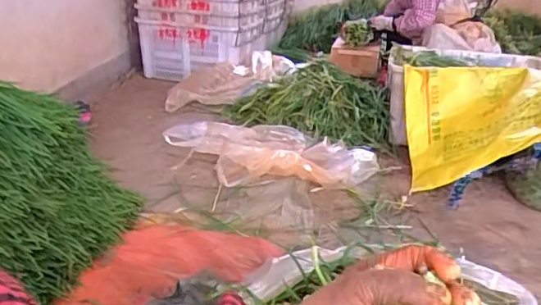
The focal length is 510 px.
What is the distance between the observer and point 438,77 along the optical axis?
1.955m

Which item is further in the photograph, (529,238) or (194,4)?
(194,4)

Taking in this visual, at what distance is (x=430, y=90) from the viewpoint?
194.9 cm

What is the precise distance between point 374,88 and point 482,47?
75.3 cm

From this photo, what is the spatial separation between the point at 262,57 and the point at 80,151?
165.3 cm

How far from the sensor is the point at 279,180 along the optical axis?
5.893 ft

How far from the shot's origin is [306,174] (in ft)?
5.905

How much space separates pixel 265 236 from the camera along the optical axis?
147.4cm

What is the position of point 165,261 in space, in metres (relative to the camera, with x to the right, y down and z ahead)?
(-0.282, 0.293, 1.378)

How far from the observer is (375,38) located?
8.454ft

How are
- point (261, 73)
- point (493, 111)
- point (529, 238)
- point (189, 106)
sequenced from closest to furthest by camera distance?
1. point (529, 238)
2. point (493, 111)
3. point (189, 106)
4. point (261, 73)

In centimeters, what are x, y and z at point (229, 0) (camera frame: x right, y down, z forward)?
(-20.9, -76.8, 257.9)

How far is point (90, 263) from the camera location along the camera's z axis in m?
1.323

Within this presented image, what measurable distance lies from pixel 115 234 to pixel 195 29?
152.1 cm

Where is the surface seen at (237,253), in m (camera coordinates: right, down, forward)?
(-0.089, 0.272, 1.373)

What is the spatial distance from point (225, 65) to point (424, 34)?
1029mm

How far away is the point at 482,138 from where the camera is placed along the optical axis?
1.785 meters

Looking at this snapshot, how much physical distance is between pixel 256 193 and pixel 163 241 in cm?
40.1

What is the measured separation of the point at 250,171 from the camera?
1.796 m

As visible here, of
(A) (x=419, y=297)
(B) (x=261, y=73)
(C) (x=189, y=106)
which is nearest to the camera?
(A) (x=419, y=297)

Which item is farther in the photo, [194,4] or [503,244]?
[194,4]

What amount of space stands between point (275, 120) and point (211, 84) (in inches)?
29.54

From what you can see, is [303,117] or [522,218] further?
[303,117]
